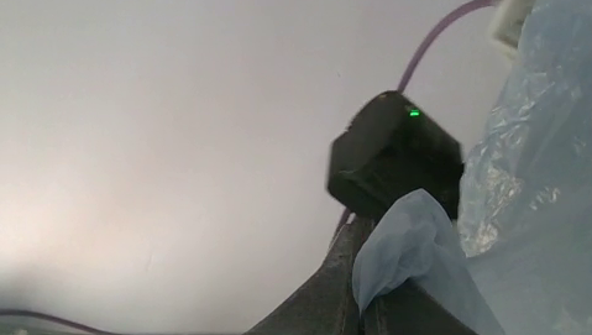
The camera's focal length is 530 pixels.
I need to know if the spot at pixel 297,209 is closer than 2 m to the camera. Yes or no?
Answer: yes
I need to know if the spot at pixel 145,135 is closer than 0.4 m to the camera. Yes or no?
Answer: no
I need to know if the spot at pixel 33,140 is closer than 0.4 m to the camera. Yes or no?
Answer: no
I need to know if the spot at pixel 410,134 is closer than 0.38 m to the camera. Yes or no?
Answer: yes
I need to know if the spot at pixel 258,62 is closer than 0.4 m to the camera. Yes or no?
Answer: no
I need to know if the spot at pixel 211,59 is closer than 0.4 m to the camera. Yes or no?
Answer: no
